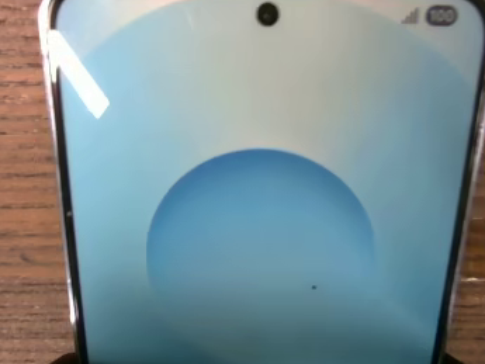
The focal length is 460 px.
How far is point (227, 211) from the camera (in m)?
0.08
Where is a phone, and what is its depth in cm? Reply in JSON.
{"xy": [269, 101], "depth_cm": 7.6}
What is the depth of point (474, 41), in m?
0.07
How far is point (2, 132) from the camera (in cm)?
8.3
